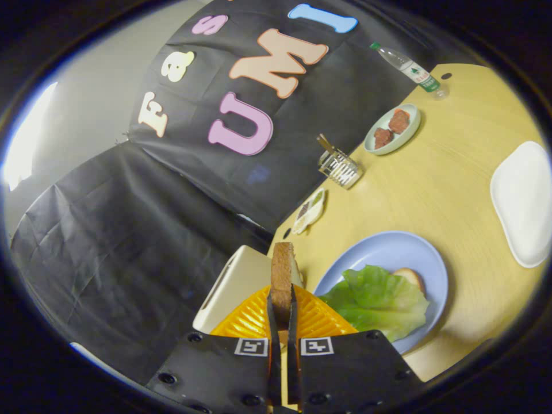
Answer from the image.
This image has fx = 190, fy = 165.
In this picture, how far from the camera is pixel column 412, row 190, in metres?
0.265
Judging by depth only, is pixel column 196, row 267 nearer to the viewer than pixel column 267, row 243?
Yep
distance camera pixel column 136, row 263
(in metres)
0.602
